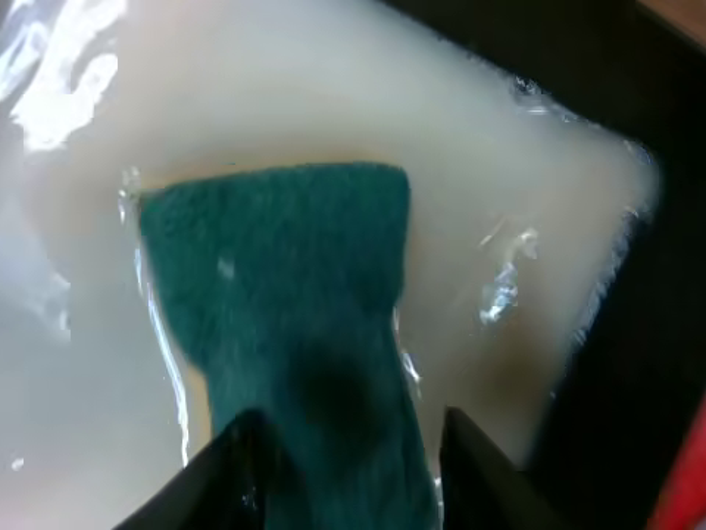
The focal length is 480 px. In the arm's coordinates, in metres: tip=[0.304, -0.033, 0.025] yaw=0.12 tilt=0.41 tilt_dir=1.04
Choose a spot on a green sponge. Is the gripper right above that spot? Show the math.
Green sponge: pixel (281, 280)
Where the gripper would land: (343, 418)
Offset right in the picture ≈ -0.012 m
Offset up in the picture ≈ 0.029 m
Picture right, in the arm's axes = (cos(yaw), sin(yaw)) = (cos(0.12), sin(0.12)) = (0.993, 0.120)
Picture up, in the arm's axes = (-sin(yaw), cos(yaw)) = (-0.120, 0.993)
Move = offset right × picture right + offset up × picture up = -0.012 × (0.993, 0.120) + 0.029 × (-0.120, 0.993) = (-0.015, 0.027) m
New position = tip + move = (0.304, -0.033) + (-0.015, 0.027) = (0.289, -0.006) m
Distance to move = √((-0.015)² + 0.027²) = 0.031 m
Lined up (within 0.02 m)? 0.031 ≥ 0.02, so no
